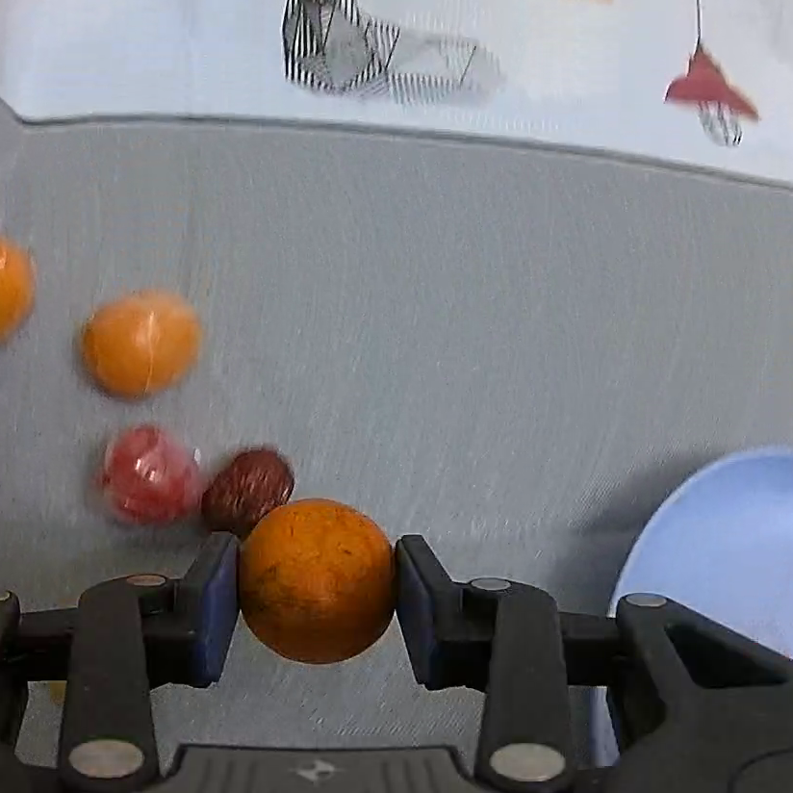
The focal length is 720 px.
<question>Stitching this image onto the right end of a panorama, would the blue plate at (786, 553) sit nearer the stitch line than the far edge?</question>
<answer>No</answer>
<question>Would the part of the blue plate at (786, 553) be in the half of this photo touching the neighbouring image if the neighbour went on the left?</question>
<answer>No</answer>
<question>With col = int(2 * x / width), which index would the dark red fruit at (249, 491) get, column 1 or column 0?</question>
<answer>Column 0</answer>
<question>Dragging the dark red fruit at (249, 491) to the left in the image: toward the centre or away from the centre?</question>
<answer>Away from the centre</answer>
